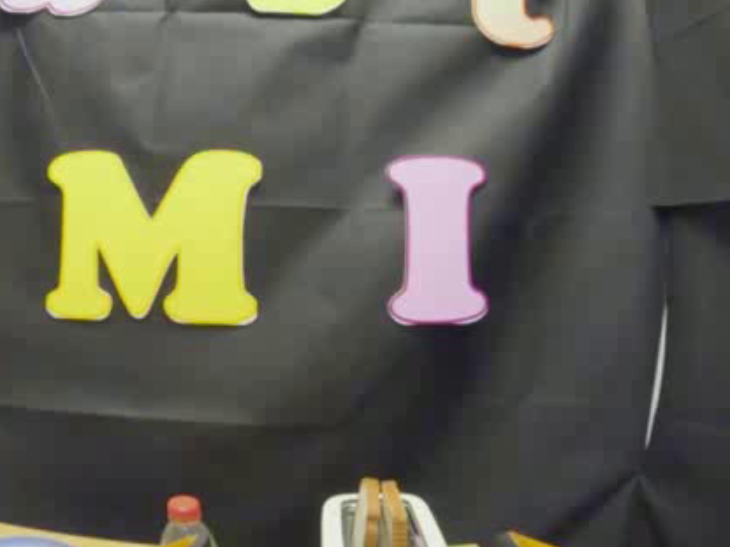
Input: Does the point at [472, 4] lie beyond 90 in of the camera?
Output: no
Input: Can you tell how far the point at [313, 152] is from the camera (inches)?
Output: roughly 36.3 in
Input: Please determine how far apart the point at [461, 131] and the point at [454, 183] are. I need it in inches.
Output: roughly 4.4 in
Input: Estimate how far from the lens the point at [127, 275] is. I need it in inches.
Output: roughly 33.6 in
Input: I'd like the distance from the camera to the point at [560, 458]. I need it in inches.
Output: roughly 35.6 in
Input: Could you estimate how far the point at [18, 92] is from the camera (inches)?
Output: roughly 33.0 in
